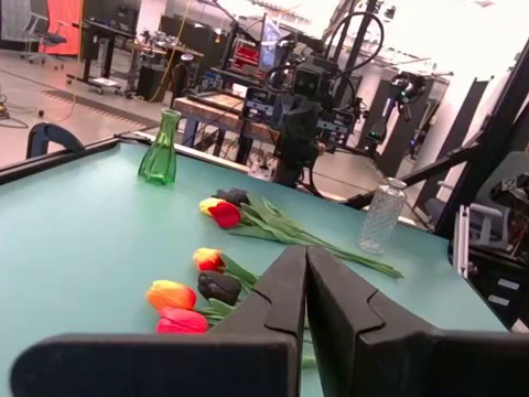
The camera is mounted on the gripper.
Which edge of the orange tulip at [170, 293], left or right as the camera sees it, should a person grab to hold it at the end nearest the gripper? right
Viewed in portrait after an anticlockwise quarter-turn, does the red tulip at [180, 321] lie toward the top or bottom? bottom
Does the left side of the frame lie nearer to the orange tulip at [170, 293] than the right side does? yes
